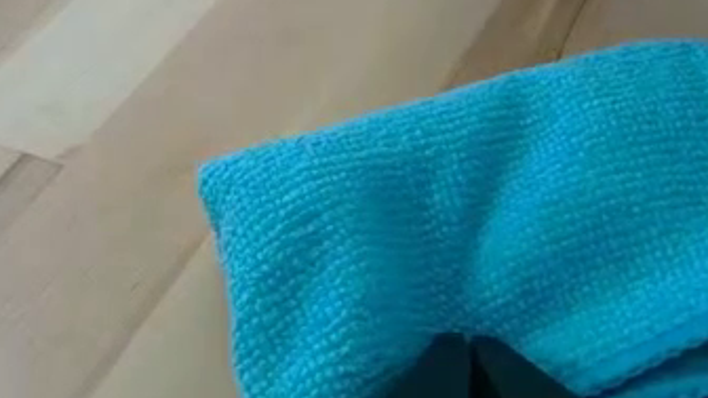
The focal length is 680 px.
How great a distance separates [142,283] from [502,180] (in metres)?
0.075

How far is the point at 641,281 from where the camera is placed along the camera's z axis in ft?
0.325

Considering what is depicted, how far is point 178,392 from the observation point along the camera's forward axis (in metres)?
0.124

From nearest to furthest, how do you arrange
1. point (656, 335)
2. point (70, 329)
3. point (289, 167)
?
point (656, 335) < point (289, 167) < point (70, 329)

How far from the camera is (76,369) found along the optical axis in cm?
13.0

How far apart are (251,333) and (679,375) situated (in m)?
0.062

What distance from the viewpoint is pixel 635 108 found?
0.374ft

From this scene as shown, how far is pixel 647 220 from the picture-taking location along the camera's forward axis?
0.339ft

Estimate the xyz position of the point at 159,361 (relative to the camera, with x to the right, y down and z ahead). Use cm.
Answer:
(-3.6, 3.0, 12.8)

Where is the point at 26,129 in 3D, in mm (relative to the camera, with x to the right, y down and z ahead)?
(-80, -17, 174)

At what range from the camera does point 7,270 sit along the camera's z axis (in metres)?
0.148

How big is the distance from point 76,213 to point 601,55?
0.114 metres

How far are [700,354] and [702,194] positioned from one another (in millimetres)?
27

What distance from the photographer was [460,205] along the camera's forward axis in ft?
0.367

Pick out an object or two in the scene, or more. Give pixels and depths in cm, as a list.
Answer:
- bright blue microfiber towel (633,220): 10.4 cm

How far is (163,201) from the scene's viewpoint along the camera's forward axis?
15.2 cm

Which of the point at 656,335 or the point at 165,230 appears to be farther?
the point at 165,230

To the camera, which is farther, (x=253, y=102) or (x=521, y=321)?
(x=253, y=102)
